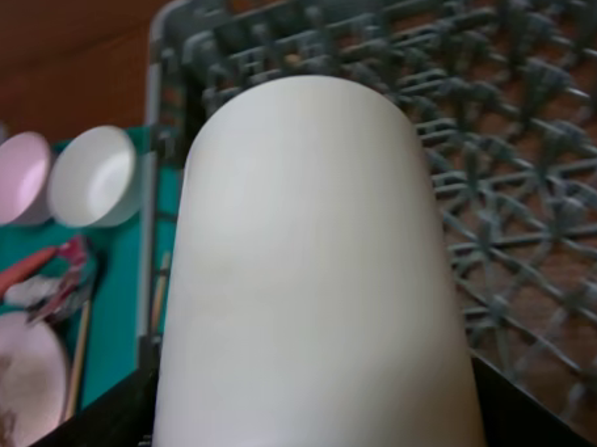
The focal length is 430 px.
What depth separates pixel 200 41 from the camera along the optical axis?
457 mm

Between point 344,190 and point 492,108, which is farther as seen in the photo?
point 492,108

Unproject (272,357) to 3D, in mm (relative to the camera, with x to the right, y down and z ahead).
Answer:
(-4, 20, 63)

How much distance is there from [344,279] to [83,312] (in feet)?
1.645

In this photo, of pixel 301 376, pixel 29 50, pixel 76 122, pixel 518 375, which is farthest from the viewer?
pixel 29 50

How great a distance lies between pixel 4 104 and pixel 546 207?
0.759 m

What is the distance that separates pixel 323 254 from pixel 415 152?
0.039 metres

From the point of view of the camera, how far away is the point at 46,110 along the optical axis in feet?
2.060

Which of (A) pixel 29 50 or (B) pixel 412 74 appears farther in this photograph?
(A) pixel 29 50

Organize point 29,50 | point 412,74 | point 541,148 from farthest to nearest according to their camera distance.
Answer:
point 29,50
point 412,74
point 541,148

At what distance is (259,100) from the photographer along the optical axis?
90mm

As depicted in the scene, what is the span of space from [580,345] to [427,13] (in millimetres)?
330

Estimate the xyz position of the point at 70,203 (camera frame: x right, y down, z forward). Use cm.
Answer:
(-25.8, -2.2, 48.9)

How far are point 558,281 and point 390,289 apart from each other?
1.049 feet

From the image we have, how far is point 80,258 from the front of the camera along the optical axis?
0.466 meters

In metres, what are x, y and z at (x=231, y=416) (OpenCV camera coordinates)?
(-0.009, 0.028, 0.061)

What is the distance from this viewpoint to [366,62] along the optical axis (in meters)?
0.426

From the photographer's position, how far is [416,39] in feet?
1.344

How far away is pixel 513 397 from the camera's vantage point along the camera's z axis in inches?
2.74

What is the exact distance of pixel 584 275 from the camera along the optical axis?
31.8 centimetres

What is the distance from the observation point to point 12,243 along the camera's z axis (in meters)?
0.576

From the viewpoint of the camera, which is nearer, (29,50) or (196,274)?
(196,274)

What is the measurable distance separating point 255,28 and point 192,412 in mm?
452
